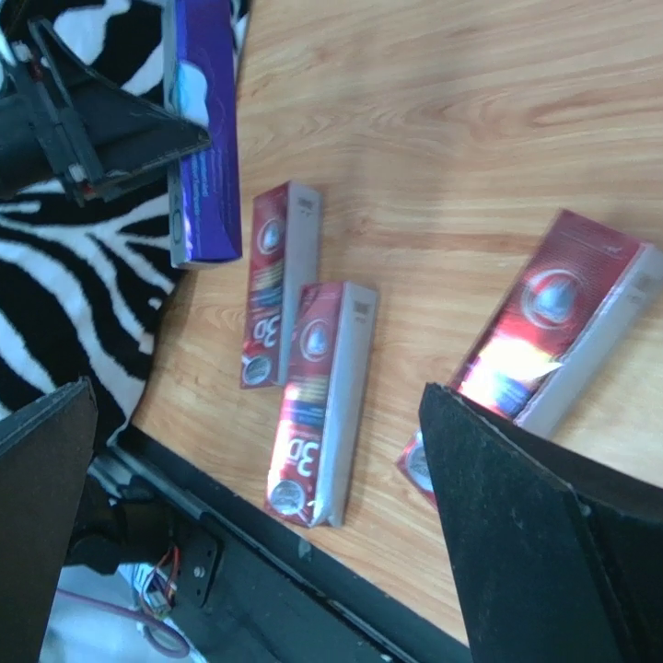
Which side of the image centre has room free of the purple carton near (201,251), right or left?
Right
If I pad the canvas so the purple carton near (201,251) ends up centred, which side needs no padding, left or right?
Right
